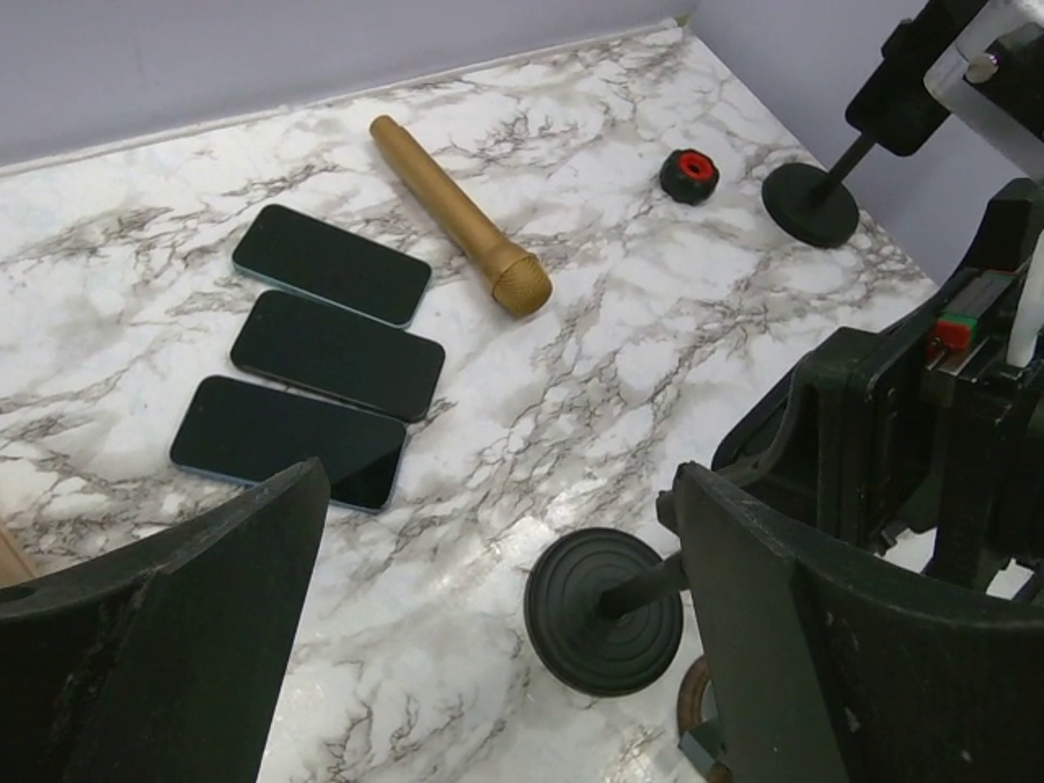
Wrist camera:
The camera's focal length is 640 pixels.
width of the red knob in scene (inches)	2.3
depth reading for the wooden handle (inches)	21.1
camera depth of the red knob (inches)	25.5
